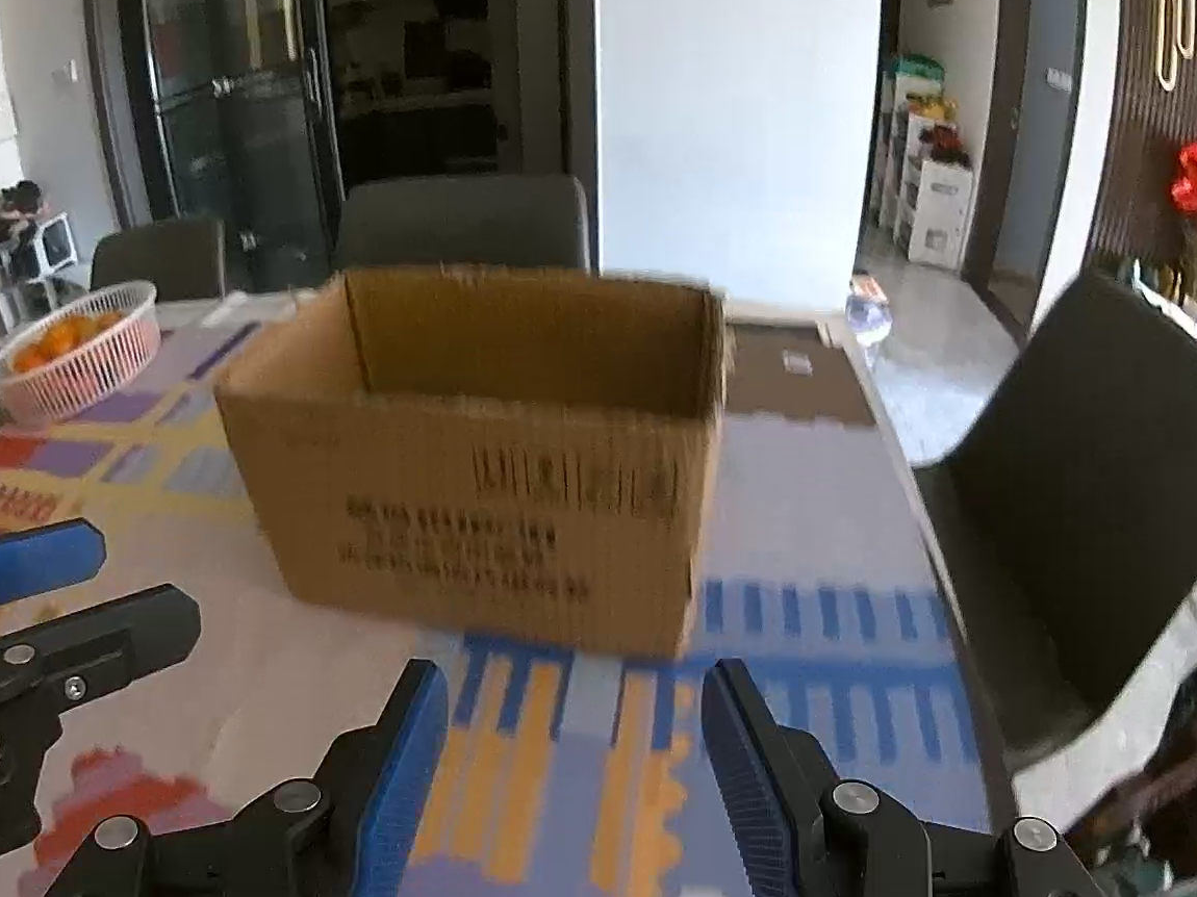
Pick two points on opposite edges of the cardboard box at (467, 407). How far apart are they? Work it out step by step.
True size: about 20.1 cm
Edge pixels: (442, 626), (483, 268)
Size in pixels = sqrt((483 - 442)^2 + (626 - 268)^2) = 360 px
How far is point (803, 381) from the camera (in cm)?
54.3
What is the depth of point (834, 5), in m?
0.927
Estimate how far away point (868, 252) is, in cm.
307.8
